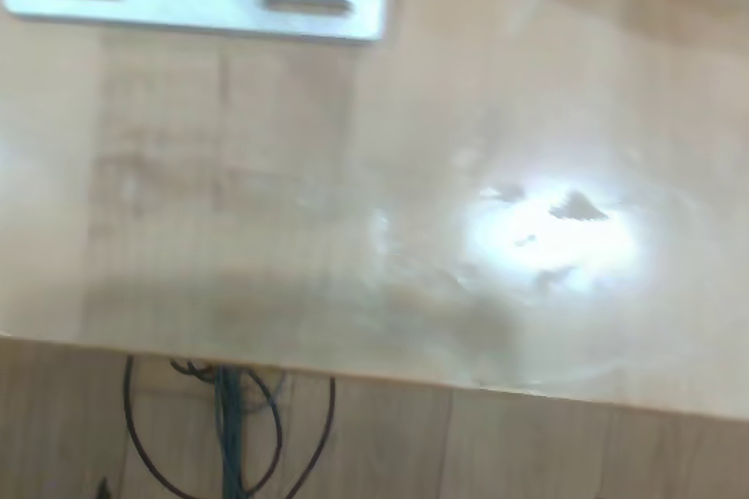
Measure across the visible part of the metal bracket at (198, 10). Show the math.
Physical size ≈ 13.0 cm
Endpoints: (6, 10), (385, 10)
Size in pixels = 385 - 6 = 379 px
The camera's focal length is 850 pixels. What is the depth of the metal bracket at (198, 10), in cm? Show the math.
Depth = focal length * physical size / size in pixels = 850 * 13.0 / 379 = 29.2 cm
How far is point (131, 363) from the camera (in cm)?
110.1
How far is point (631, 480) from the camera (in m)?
1.081
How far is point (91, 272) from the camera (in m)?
0.304
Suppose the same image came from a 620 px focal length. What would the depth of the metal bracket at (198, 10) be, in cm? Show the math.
Depth = focal length * physical size / size in pixels = 620 * 13.0 / 379 = 21.3 cm
